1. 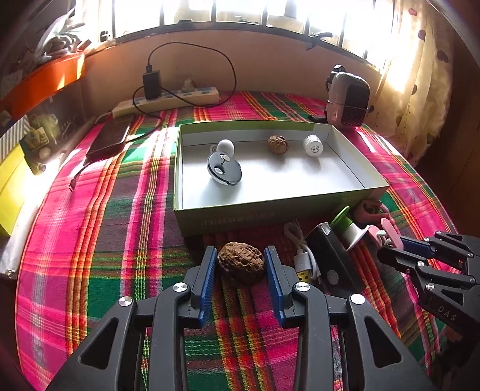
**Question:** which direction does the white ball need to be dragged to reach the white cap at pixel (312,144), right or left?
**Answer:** right

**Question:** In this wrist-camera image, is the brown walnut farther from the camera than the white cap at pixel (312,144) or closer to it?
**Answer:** closer

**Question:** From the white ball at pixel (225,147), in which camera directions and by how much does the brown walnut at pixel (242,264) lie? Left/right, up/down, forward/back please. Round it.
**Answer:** right 0.02 metres, down 0.10 metres, back 0.11 metres

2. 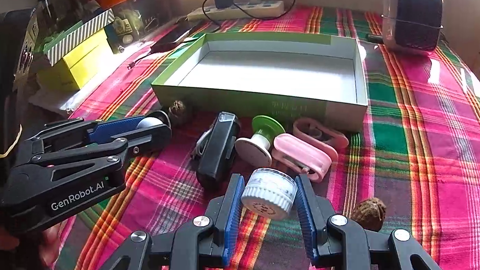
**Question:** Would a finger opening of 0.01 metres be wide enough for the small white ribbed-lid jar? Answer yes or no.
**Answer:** no

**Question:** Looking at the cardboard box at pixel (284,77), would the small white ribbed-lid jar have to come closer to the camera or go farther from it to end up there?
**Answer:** farther

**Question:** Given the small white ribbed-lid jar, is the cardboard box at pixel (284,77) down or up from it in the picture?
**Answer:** up

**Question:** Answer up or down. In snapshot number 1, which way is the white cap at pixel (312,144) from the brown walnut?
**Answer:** up

